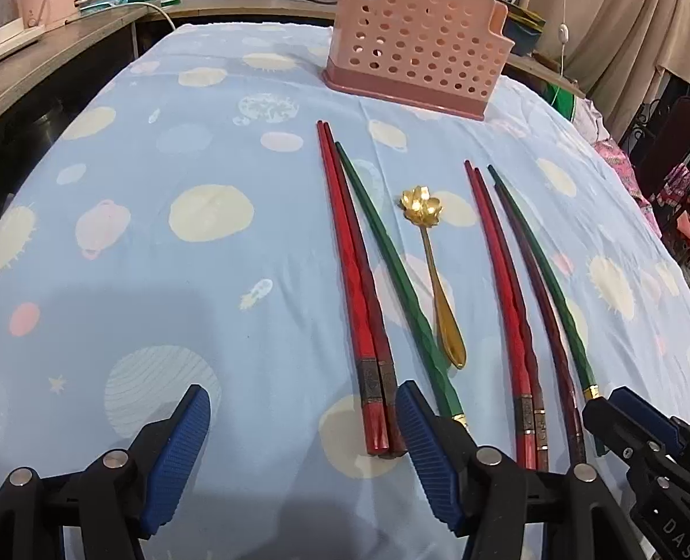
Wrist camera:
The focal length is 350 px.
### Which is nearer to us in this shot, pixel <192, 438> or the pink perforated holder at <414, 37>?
pixel <192, 438>

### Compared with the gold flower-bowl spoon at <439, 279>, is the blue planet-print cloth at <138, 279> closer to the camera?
yes

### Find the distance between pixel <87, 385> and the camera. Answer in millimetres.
112 mm

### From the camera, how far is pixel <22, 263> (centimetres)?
13 cm

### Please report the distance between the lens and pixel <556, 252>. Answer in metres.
0.23 m

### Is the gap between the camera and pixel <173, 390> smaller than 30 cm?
yes

